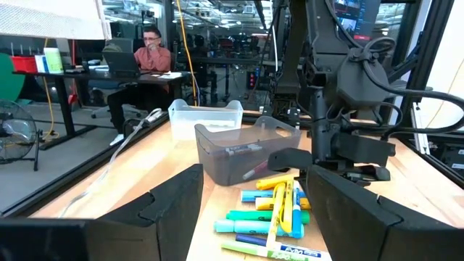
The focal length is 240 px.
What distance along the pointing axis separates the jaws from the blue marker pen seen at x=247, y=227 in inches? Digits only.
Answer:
6.1
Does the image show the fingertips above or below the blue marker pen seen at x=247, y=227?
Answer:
above
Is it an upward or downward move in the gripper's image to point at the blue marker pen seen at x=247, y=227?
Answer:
down
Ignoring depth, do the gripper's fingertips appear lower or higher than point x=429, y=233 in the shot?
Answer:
higher
